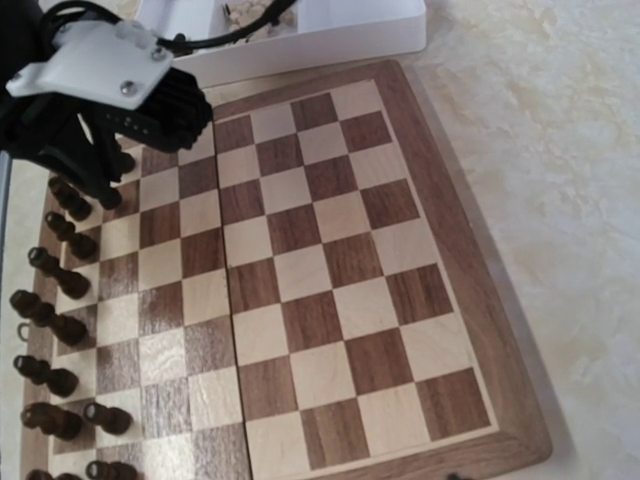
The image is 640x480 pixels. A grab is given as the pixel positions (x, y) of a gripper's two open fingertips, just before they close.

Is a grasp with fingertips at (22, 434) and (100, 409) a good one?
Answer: Yes

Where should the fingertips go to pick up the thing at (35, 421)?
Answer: [[40, 440], [82, 407]]

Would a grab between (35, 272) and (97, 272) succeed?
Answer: Yes

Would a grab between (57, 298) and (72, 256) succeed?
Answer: Yes

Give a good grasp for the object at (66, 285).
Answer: [[31, 277], [99, 275]]

